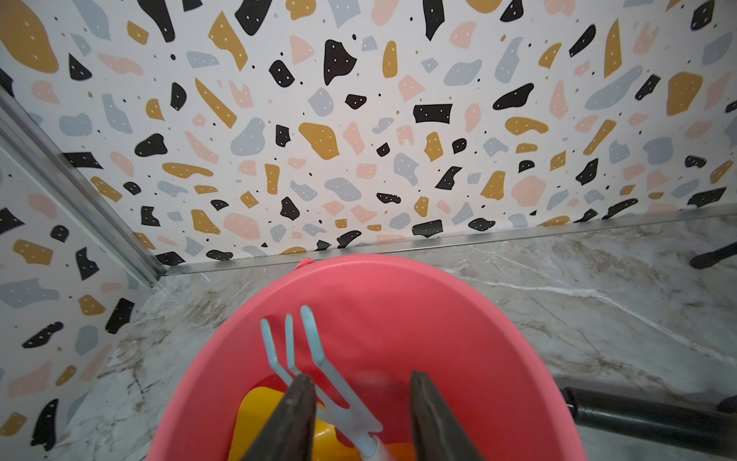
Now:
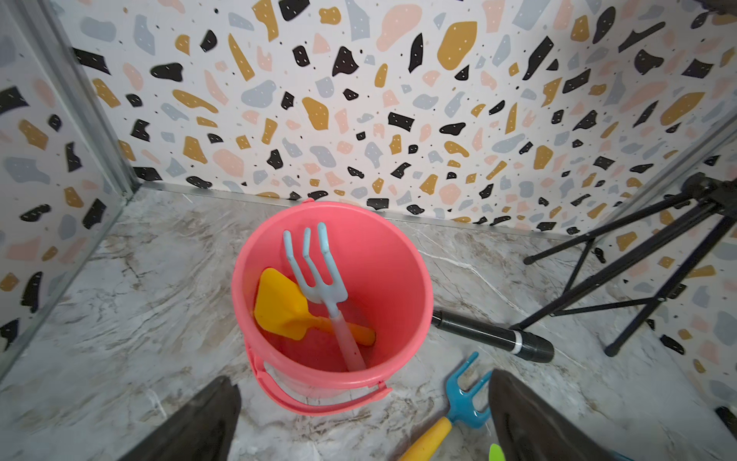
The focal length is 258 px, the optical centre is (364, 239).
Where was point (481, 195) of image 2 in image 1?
[581, 180]
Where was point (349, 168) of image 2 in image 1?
[379, 195]
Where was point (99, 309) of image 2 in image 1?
[95, 447]
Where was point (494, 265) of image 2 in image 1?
[637, 282]
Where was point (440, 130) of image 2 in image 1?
[494, 107]
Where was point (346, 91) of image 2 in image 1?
[348, 98]
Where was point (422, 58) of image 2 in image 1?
[443, 11]
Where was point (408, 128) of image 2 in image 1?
[445, 119]
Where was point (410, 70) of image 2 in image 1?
[430, 36]
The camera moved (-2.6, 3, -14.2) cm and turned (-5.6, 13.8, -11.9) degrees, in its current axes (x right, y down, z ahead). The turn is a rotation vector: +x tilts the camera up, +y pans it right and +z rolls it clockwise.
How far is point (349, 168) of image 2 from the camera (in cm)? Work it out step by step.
Same point in image 1: (379, 195)
Lens distortion: small
With the camera's turn undone = (379, 195) rotated by (5.6, -13.8, 11.9) degrees = (328, 166)
Disparity in x = 328 − 349 = -21 px
Pixels from centre = 328 − 364 = -36 px
Depth = (focal length × move right − pixels from centre × move ahead) / disparity = (258 × (-2.6) − (-36) × (-14.2)) / (-21) = (-670.8 − 511.2) / (-21) = -1182 / (-21) = 56.3 cm
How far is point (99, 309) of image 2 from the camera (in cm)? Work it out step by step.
Same point in image 1: (95, 447)
Lens distortion: small, but non-square pixels can throw off triangulation
Depth by eye ≈ 36.2 cm
